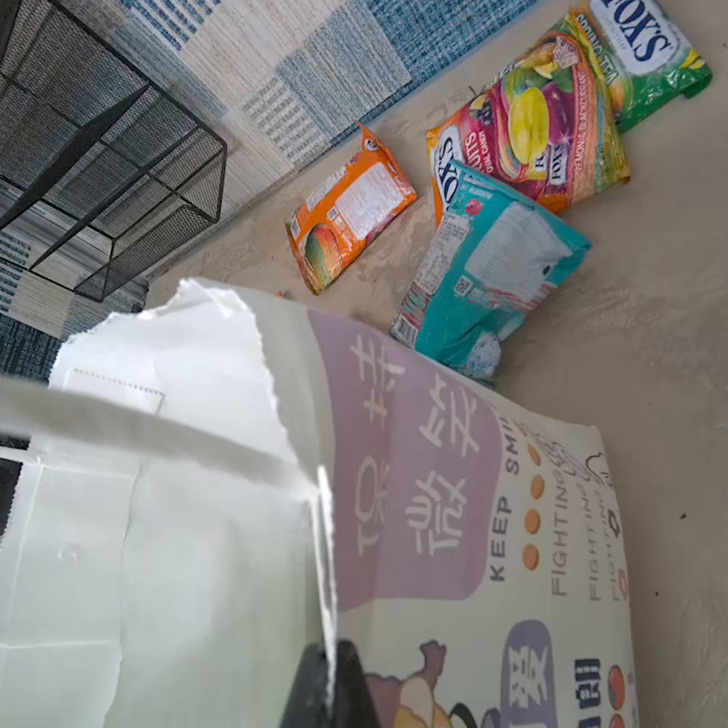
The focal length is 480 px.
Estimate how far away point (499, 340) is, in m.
0.353
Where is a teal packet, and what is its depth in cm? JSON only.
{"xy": [503, 254], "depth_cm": 34.5}
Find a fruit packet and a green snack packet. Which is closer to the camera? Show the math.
Fruit packet: pixel (365, 191), depth ≈ 50.2 cm
Green snack packet: pixel (651, 66), depth ≈ 33.9 cm
Comparison: 33.9 < 50.2
Answer: green snack packet
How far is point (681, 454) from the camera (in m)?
0.278
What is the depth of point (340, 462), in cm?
10.4
